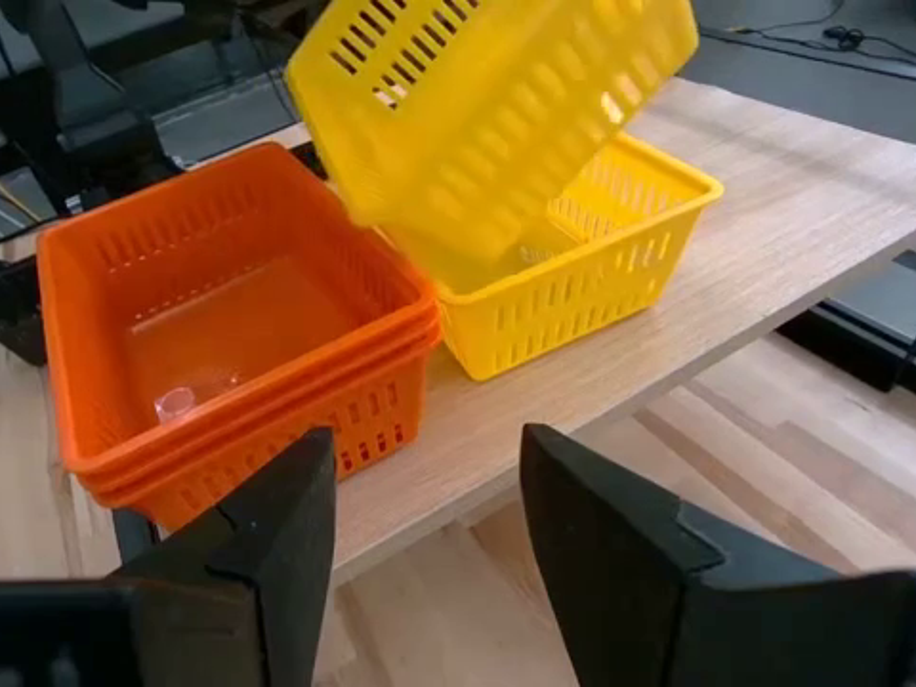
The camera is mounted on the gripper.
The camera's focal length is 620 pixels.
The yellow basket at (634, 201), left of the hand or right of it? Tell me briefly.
From what I can see, right.
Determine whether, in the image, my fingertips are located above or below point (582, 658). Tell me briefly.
In the image, the fingertips are above point (582, 658).
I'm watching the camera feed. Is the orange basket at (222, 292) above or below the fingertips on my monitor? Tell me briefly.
The orange basket at (222, 292) appears above the fingertips in the picture.
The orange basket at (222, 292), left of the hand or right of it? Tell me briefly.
From what I can see, left.
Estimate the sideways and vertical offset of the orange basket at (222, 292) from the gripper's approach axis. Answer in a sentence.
You'd move 3.6 in left and 1.1 in down.
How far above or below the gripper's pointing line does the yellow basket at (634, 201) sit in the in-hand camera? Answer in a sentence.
Go 0.8 in up.
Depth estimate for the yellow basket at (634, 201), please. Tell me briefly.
10.4 in from the camera.
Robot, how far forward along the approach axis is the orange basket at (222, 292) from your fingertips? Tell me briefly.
8.2 in more.
